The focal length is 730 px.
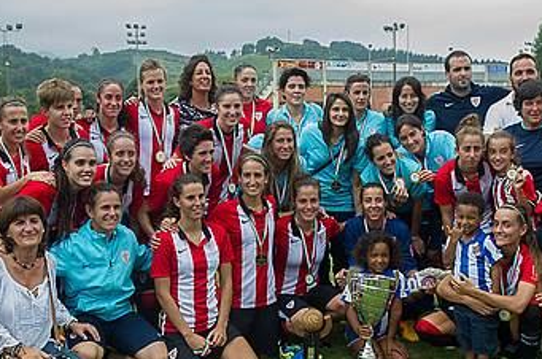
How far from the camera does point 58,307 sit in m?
4.57

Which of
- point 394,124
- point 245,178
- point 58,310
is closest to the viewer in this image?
point 58,310

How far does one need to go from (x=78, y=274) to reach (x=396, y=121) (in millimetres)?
2996

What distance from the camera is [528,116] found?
5537 mm

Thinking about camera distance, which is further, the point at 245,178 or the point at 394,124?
the point at 394,124

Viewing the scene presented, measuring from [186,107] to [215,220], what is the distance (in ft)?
4.33

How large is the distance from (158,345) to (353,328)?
1440mm

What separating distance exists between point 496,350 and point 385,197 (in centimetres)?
142

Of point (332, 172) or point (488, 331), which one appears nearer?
point (488, 331)

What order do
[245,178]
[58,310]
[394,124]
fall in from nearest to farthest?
[58,310]
[245,178]
[394,124]

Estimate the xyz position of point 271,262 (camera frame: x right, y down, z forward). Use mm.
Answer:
(-1, 639, 5589)

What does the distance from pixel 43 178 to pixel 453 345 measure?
3378mm

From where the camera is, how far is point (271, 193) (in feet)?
18.5

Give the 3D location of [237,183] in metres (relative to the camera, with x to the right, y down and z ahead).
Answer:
(-0.26, 0.03, 5.69)

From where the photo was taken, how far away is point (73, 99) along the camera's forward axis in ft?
18.0

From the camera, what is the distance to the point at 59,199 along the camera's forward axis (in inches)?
200

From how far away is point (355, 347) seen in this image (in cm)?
536

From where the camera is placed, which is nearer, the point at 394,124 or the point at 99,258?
the point at 99,258

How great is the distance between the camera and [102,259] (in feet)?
16.4

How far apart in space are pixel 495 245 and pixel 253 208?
5.74ft

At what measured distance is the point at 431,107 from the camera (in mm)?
6898

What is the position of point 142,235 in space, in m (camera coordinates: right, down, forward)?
(-1.00, 0.44, 5.69)

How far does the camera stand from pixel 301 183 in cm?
560
